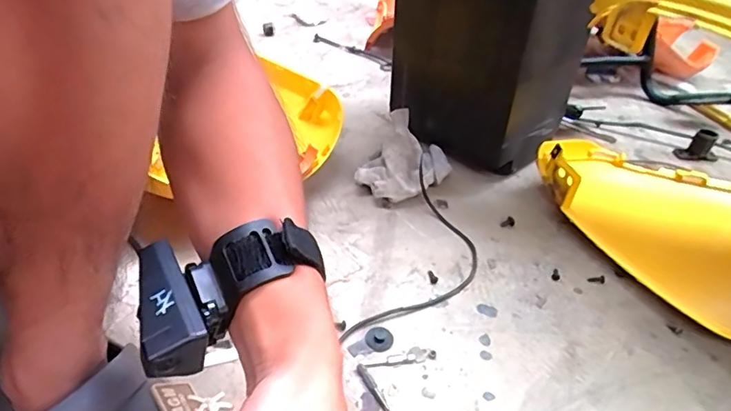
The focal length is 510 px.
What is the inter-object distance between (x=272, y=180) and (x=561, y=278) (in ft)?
1.207

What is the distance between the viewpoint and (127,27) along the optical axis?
0.634ft

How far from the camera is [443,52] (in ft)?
1.977

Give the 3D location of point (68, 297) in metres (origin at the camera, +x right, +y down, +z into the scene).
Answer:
(-0.158, 0.049, 0.275)

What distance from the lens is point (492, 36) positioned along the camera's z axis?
1.791 feet

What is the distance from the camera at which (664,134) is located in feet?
2.491

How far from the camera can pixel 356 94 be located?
2.732 feet

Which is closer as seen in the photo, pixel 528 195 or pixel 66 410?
pixel 66 410

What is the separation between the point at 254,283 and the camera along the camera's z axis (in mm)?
261

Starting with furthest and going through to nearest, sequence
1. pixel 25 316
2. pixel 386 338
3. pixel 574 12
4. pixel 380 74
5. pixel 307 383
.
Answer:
pixel 380 74 → pixel 574 12 → pixel 386 338 → pixel 25 316 → pixel 307 383

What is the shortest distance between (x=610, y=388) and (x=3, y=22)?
48.5 centimetres

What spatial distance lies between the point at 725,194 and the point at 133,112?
691 millimetres

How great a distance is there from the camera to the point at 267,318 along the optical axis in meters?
0.255

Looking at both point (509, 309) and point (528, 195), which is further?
point (528, 195)

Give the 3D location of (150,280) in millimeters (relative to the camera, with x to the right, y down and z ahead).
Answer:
(-114, 40, 273)

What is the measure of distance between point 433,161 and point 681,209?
297mm

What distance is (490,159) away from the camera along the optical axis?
0.631m

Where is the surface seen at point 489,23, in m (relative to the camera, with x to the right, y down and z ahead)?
(0.130, -0.191, 0.537)

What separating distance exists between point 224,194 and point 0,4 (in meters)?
0.141

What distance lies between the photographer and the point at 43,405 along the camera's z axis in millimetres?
316

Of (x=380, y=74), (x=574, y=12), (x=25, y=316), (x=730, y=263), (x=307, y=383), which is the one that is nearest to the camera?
(x=307, y=383)

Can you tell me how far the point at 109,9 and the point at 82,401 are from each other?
9.37 inches

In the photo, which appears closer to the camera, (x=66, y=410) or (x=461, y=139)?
(x=66, y=410)
